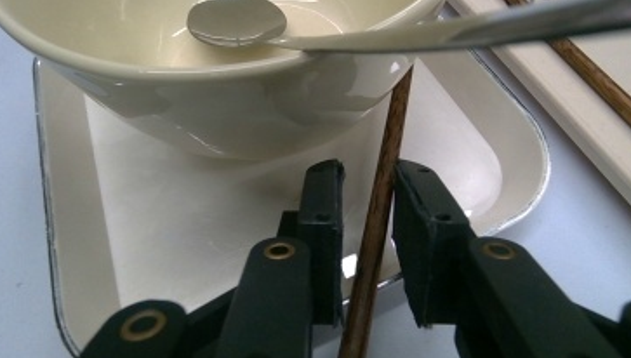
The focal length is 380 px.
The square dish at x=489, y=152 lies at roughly thirteen centimetres from the camera.
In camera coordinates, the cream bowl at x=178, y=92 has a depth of seven centimetres.
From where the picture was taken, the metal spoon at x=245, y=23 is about fifteen centimetres away.
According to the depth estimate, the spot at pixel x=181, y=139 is ten centimetres from the camera.
